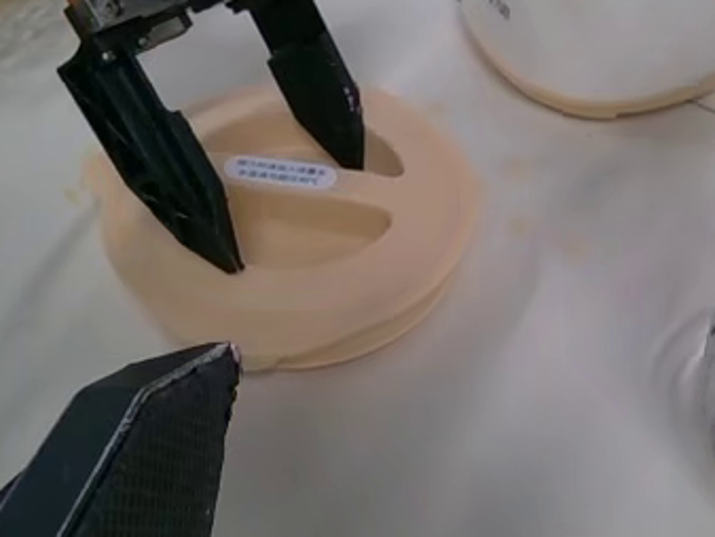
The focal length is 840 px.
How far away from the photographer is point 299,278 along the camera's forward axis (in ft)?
0.951

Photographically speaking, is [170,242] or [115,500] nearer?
[115,500]

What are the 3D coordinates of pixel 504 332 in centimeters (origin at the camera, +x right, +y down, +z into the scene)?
(5.2, 2.3, 29.1)

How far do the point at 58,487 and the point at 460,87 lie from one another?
0.340 meters

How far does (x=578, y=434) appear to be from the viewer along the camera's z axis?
0.873 feet

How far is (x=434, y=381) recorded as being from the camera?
277mm

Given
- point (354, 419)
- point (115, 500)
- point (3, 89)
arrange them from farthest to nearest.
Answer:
point (3, 89)
point (354, 419)
point (115, 500)

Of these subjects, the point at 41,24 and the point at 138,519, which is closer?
the point at 138,519

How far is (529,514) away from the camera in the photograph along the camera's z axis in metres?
0.247

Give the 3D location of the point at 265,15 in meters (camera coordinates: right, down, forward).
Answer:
(-0.031, -0.088, 0.299)

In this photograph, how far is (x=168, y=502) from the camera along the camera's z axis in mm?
78

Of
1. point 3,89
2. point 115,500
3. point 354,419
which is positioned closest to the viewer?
point 115,500

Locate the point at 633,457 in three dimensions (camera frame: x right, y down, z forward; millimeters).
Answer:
(89, 61, 260)

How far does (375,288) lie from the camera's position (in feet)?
0.956

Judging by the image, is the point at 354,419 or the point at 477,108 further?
the point at 477,108

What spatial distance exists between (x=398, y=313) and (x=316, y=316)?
28 mm

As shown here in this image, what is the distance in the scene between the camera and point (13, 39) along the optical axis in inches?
15.57

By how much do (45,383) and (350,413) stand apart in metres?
0.100

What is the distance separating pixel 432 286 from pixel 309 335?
4.8 centimetres

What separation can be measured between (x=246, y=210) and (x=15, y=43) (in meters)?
0.162

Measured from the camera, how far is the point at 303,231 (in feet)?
1.012

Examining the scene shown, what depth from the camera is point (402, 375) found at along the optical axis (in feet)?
0.912

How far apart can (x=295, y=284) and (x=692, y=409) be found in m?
0.142
